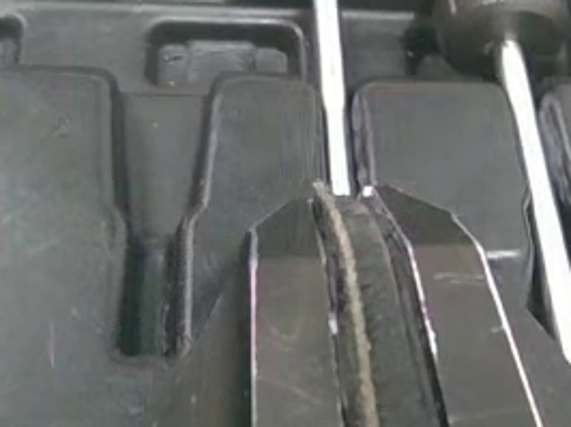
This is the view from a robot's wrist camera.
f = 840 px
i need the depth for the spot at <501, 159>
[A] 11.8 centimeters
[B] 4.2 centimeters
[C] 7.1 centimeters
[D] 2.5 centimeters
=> [A]
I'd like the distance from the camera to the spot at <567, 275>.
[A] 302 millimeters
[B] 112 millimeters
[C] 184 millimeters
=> [B]
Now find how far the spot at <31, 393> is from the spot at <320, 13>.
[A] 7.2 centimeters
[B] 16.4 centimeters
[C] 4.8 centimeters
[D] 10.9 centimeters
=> [A]
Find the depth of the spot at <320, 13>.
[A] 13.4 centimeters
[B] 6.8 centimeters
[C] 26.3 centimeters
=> [A]
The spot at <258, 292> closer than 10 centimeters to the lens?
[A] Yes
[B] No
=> [A]
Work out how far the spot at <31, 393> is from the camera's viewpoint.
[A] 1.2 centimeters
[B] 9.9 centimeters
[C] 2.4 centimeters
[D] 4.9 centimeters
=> [B]
